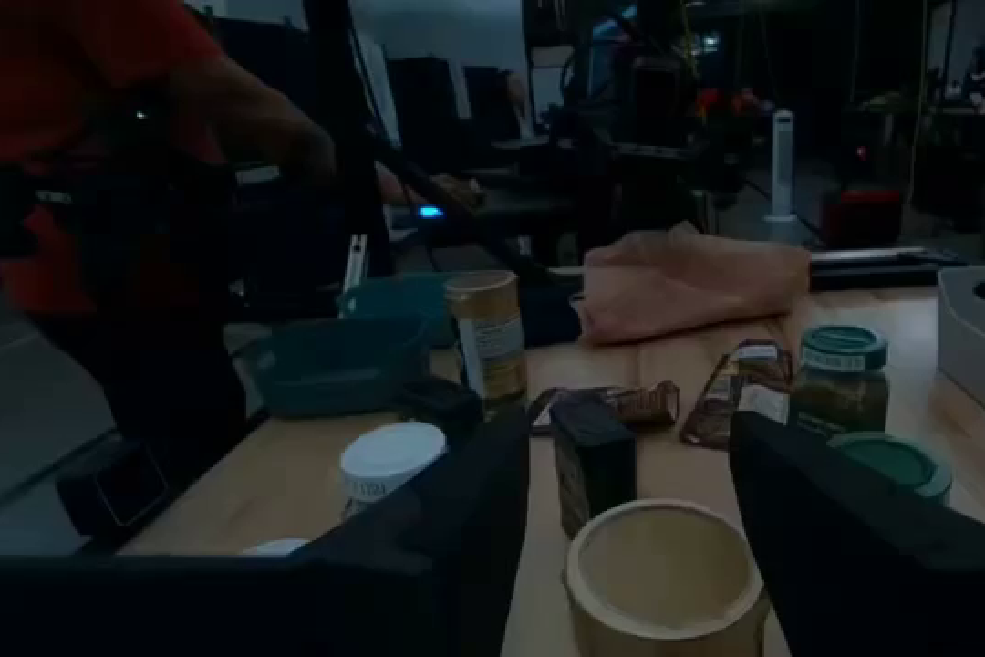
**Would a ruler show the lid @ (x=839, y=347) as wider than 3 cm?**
Yes.

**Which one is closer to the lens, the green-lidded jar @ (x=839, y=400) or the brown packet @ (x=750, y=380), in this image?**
green-lidded jar

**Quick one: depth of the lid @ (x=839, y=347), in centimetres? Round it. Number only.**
32

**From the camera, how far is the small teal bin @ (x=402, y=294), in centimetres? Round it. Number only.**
71

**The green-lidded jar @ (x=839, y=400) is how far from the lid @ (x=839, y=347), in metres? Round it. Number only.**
0.03

